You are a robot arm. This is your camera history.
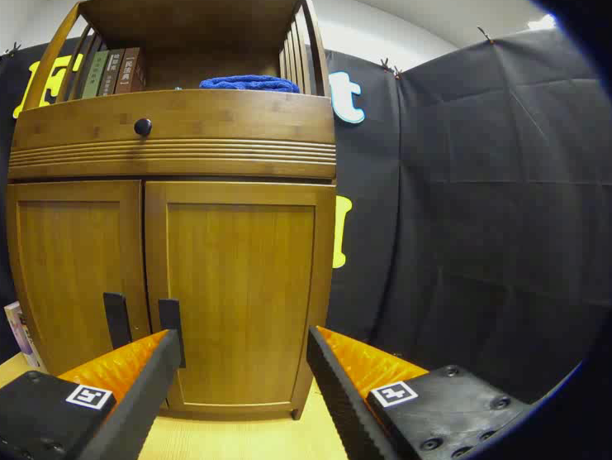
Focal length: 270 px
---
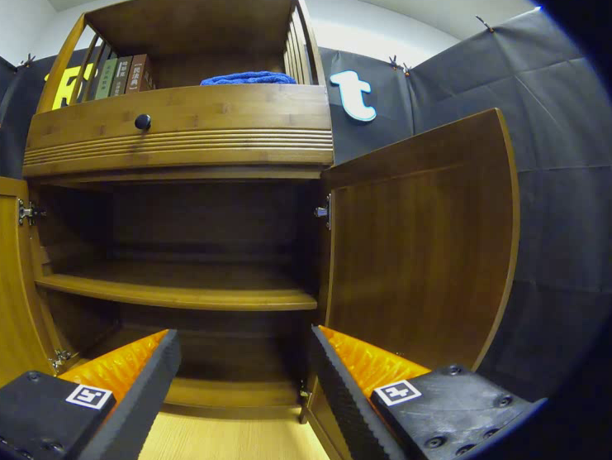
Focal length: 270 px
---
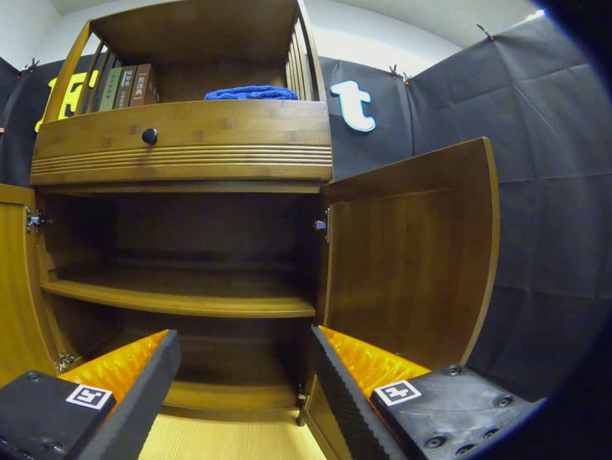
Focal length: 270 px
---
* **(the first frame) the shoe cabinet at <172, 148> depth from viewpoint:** 31.8 cm
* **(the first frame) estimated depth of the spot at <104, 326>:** 32.6 cm
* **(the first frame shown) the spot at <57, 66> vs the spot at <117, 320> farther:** The spot at <57, 66>
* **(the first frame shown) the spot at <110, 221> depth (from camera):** 30.9 cm
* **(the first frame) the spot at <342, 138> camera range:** 106.6 cm
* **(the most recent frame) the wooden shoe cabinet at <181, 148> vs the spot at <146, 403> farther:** The wooden shoe cabinet at <181, 148>
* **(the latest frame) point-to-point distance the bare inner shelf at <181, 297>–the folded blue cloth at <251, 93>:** 47.4 cm
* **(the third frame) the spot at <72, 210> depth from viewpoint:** 41.6 cm
